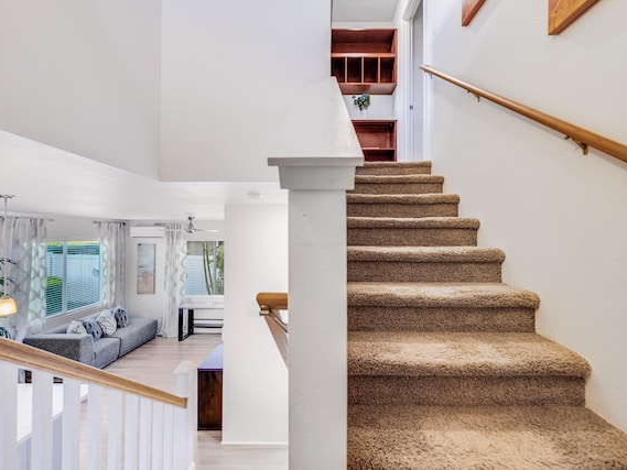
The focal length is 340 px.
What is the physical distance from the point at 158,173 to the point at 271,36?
1.07 meters

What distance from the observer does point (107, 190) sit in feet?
8.18

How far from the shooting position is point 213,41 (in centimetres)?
206

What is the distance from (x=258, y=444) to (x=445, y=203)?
2799 mm

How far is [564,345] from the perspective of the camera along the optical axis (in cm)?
128

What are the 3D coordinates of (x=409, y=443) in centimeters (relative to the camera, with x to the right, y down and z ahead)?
(28, 61, 100)

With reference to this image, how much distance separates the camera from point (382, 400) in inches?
47.5

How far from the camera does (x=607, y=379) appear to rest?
1.09 m

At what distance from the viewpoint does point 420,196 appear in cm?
224

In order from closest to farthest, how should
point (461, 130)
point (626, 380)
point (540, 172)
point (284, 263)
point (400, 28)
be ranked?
point (626, 380) → point (540, 172) → point (461, 130) → point (284, 263) → point (400, 28)

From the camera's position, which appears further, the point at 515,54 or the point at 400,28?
the point at 400,28

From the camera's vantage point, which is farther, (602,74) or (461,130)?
(461,130)

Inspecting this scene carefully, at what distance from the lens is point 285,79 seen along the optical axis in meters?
2.10

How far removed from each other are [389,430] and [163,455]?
1.66 meters

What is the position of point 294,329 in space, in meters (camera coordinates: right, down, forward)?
(-0.04, 0.20, 0.73)

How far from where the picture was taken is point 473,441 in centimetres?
101

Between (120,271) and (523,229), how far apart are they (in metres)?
7.75

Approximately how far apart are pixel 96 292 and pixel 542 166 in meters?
7.81

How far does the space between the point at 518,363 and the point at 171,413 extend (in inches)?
78.1

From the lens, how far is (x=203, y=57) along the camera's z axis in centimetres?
206

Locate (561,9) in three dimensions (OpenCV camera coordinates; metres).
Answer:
(0.96, -0.87, 1.31)

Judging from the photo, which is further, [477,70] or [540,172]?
[477,70]

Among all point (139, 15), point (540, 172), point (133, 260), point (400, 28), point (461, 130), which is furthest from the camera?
point (133, 260)
